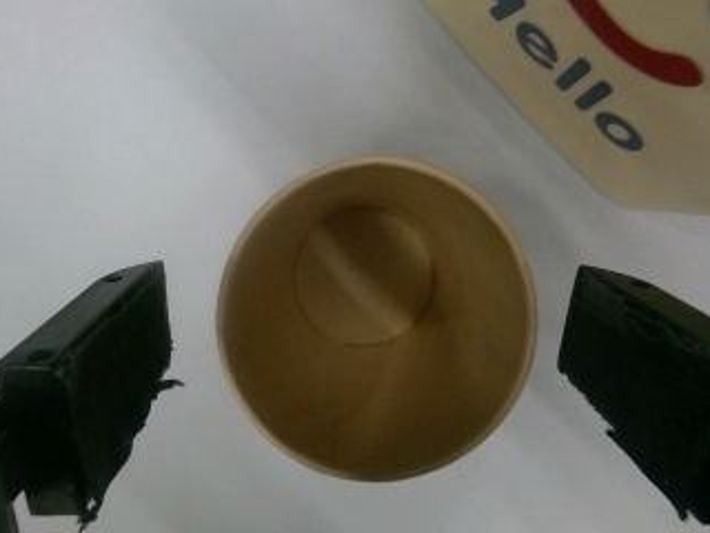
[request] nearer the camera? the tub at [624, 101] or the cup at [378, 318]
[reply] The tub
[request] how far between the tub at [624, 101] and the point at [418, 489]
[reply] 0.158 meters
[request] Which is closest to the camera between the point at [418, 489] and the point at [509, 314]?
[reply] The point at [509, 314]
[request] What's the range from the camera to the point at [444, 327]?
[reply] 0.163 meters
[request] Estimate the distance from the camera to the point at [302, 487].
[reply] 0.199 meters
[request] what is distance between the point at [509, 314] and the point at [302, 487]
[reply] 0.127 meters
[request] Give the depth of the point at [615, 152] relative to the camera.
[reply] 0.149 meters
